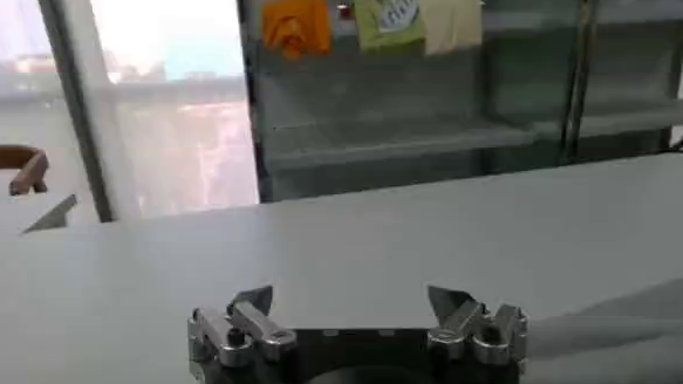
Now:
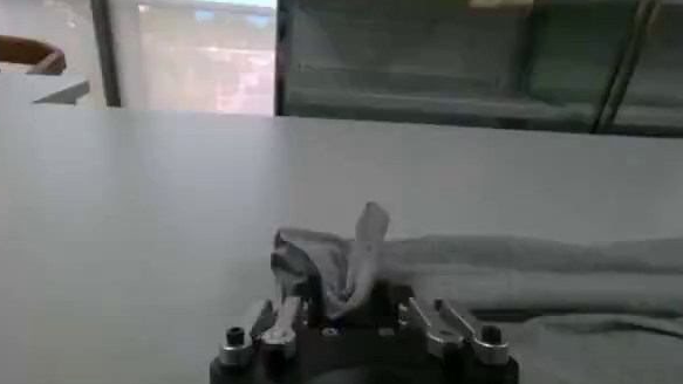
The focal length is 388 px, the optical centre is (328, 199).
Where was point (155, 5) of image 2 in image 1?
[129, 89]
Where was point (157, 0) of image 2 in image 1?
[131, 85]
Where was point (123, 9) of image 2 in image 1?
[98, 100]
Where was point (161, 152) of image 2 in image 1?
[156, 270]
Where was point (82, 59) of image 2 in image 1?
[63, 154]
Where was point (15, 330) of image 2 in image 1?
out of view
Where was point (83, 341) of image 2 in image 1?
out of view
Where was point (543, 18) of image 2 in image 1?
[494, 49]
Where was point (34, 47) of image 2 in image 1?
[16, 152]
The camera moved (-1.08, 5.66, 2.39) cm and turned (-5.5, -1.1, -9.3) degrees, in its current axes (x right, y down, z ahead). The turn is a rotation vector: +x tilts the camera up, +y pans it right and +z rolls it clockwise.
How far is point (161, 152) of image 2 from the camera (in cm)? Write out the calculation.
Same point in image 1: (156, 270)
Lens distortion: small
With the camera's turn undone = (156, 270) rotated by (5.5, 1.1, 9.3) degrees = (160, 204)
Parallax in y = 204 - 152 = 52 px
Pixels from centre = 204 - 199 = 5 px
Depth = (focal length · move down - pixels from centre · move ahead) / parallax = (388 · 5.66 - 5 · 2.39) / 52 = (2196.08 - 11.95) / 52 = 2184.13 / 52 = 42.0 cm
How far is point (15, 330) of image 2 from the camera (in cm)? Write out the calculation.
Same point in image 1: out of view, so can't triangulate
Depth by eye ≈ 18.8 cm
